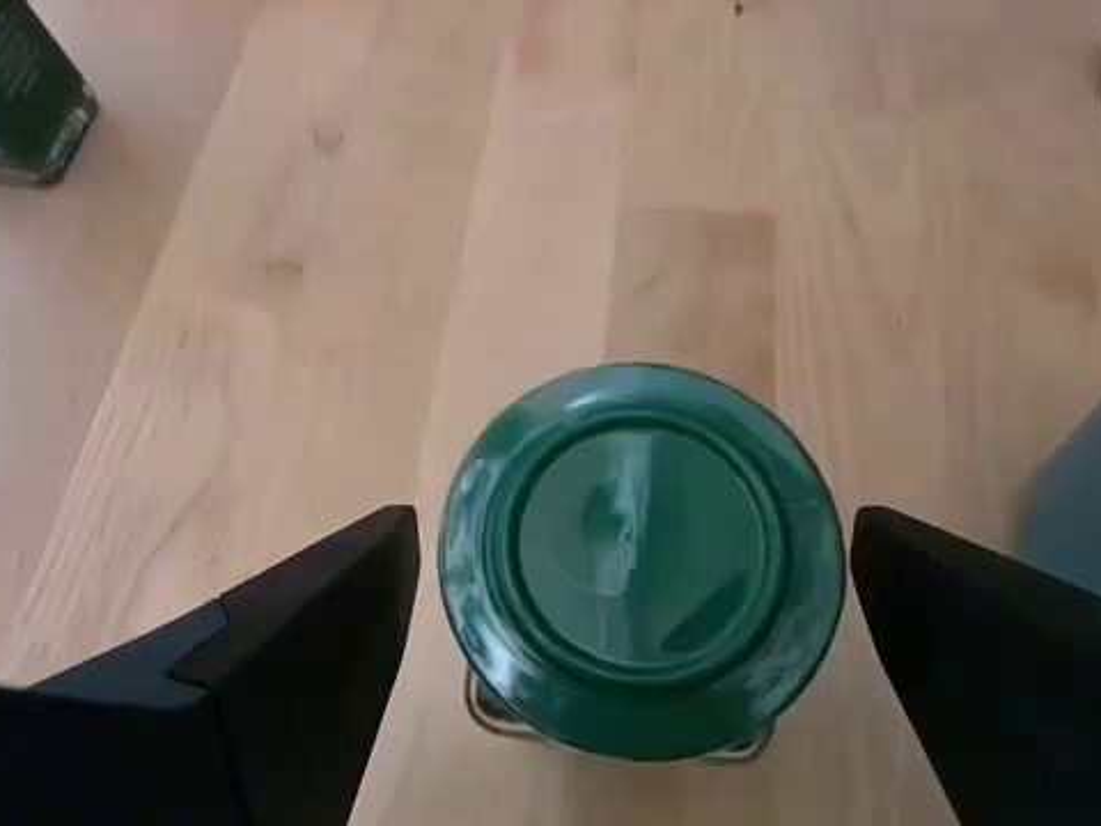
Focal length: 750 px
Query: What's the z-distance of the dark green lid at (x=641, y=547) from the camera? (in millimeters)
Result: The range from the camera to the dark green lid at (x=641, y=547) is 80 mm.
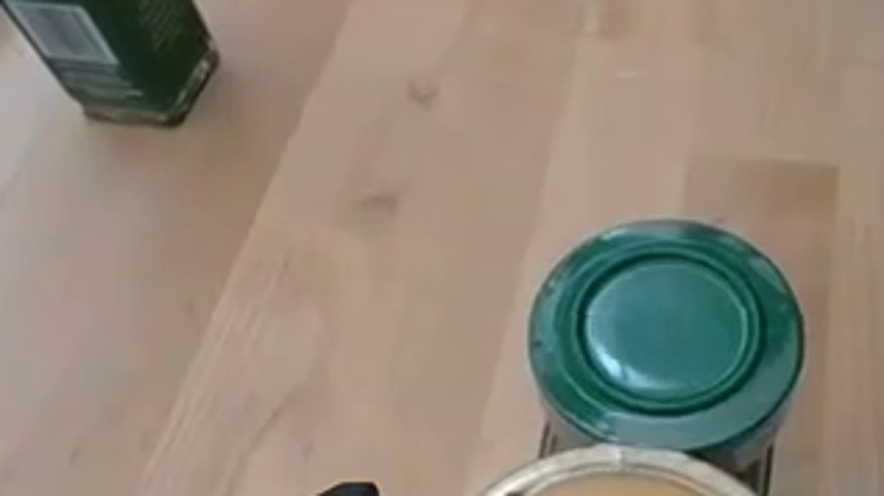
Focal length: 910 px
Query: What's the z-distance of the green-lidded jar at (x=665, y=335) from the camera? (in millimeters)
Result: The range from the camera to the green-lidded jar at (x=665, y=335) is 145 mm.
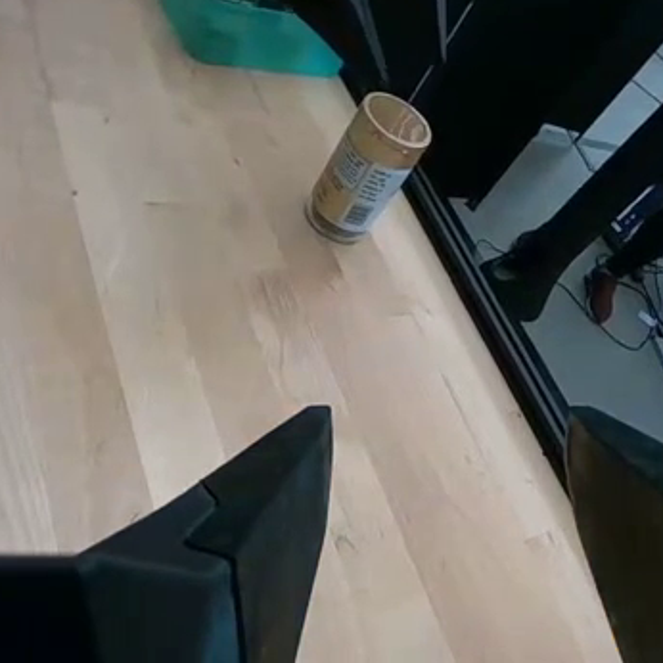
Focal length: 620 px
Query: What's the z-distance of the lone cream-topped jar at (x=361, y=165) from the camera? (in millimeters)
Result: The range from the camera to the lone cream-topped jar at (x=361, y=165) is 466 mm.
